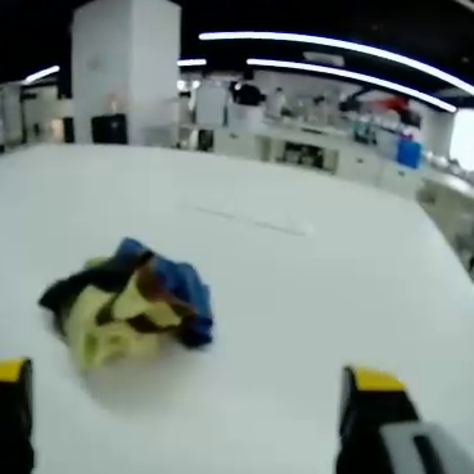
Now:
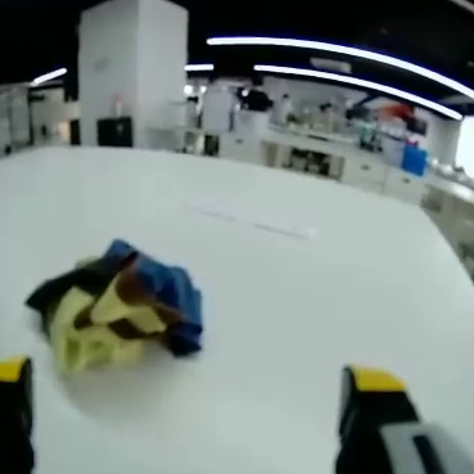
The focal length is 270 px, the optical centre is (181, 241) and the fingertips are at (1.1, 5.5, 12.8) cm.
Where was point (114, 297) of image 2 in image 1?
[135, 293]
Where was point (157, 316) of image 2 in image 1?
[172, 310]
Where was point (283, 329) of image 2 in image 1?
[287, 321]
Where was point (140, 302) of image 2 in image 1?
[158, 297]
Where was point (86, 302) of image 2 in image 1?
[105, 299]
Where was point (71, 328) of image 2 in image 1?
[92, 324]
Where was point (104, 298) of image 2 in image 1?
[125, 294]
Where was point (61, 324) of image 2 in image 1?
[79, 321]
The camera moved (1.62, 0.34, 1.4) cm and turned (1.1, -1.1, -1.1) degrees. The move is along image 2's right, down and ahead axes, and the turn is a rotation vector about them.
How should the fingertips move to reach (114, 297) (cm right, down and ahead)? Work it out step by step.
Same point in image 1: (135, 293)
Lens distortion: small
Without the rotation = (135, 293) rotated by (-1.1, 1.1, 1.1) degrees = (139, 297)
Disparity in x = 139 - 114 = 25 px
Pixels from centre = 139 - 181 = -42 px
Depth = (focal length · move right - pixels from centre · move ahead) / disparity = (270 · 1.62 - (-42) · 1.4) / 25 = (437.4 - (-58.8)) / 25 = 496.2 / 25 = 19.8 cm
Right of the camera ≈ -5.1 cm
Down from the camera ≈ 4.2 cm
From the fingertips = (right, down, depth) - fingertips = (-5.1, 4.2, 19.8) - (1.1, 5.5, 12.8) = (-6.2, -1.3, 7.0) cm
Would the fingertips close on that exact spot? no
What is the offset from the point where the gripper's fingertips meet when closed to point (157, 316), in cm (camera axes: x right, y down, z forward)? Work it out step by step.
Same point in image 1: (172, 310)
Lens distortion: small
Without the rotation = (172, 310) rotated by (-1.1, 1.1, 1.1) degrees = (176, 315)
Disparity in x = 176 - 157 = 19 px
Pixels from centre = 176 - 181 = -5 px
Depth = (focal length · move right - pixels from centre · move ahead) / disparity = (270 · 1.62 - (-5) · 1.4) / 19 = (437.4 - (-7)) / 19 = 444.4 / 19 = 23.4 cm
Right of the camera ≈ -2.2 cm
Down from the camera ≈ 6.6 cm
From the fingertips = (right, down, depth) - fingertips = (-2.2, 6.6, 23.4) - (1.1, 5.5, 12.8) = (-3.3, 1.1, 10.6) cm
Would the fingertips close on that exact spot? no
